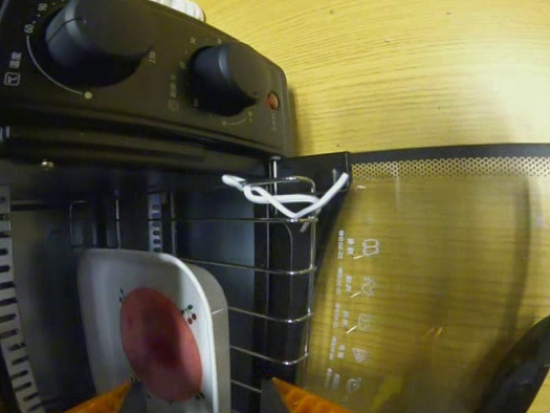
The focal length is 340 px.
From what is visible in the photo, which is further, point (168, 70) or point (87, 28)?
point (168, 70)

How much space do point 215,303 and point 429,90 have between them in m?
0.17

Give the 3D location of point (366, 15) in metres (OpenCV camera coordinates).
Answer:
(0.067, -0.145, 0.188)

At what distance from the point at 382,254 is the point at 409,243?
0.055 feet

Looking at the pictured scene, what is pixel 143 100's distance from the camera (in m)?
0.11

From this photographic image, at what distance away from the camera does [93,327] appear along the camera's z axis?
206 millimetres

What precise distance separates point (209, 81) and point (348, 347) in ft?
0.59

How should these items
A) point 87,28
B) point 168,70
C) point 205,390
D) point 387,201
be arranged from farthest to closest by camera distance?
point 387,201
point 205,390
point 168,70
point 87,28

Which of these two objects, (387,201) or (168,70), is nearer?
(168,70)

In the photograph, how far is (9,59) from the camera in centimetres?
6.8

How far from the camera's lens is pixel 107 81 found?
94 millimetres

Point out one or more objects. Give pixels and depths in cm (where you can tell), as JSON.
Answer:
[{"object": "white plate", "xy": [197, 297], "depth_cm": 15.2}, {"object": "wooden desk", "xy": [469, 24]}, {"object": "open toaster oven", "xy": [113, 202]}, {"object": "oven door", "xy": [448, 276], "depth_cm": 16.4}, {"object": "food", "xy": [160, 344], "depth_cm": 17.1}, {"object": "white cord", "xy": [286, 204]}]

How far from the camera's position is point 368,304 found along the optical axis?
0.613ft

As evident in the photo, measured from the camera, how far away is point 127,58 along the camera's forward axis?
0.09 m

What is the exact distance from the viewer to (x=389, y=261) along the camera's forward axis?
182 millimetres

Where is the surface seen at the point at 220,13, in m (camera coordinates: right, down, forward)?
(-0.036, -0.195, 0.253)

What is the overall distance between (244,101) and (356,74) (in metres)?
0.10

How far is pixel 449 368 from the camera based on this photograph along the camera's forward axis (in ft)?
0.51
